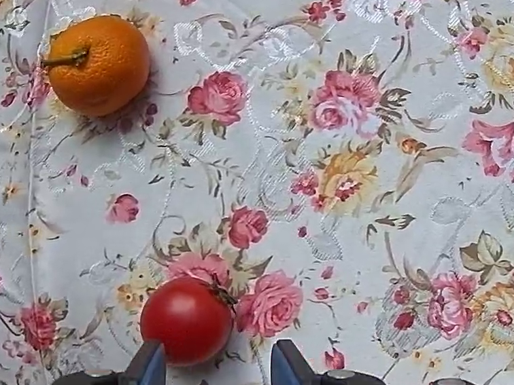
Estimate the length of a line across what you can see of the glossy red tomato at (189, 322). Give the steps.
Actual size ≈ 3.3 cm
Edges: (156, 290), (218, 351)
Size in the image = √((218 - 156)² + (351 - 290)²) = 87 px
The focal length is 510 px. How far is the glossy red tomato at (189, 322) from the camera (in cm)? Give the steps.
Depth = focal length · actual size / size in the image = 510 · 3.3 / 87 = 19.3 cm
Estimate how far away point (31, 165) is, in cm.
22.2
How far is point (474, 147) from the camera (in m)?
0.182
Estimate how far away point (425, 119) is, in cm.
18.7
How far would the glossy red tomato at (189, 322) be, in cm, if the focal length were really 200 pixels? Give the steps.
Depth = focal length · actual size / size in the image = 200 · 3.3 / 87 = 7.6 cm
